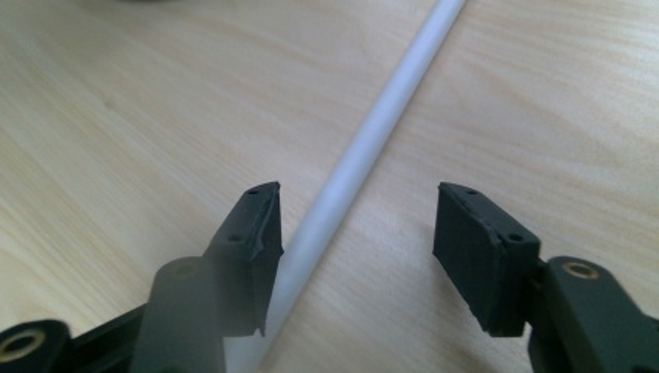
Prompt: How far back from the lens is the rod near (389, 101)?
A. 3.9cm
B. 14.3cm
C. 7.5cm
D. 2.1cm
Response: B. 14.3cm

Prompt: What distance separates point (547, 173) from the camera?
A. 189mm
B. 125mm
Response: B. 125mm

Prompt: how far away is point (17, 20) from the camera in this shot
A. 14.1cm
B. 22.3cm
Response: B. 22.3cm

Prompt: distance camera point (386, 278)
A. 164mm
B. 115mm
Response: B. 115mm

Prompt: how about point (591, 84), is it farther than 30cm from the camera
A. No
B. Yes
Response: A. No

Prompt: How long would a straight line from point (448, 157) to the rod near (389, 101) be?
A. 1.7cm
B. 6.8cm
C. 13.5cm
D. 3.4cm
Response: D. 3.4cm

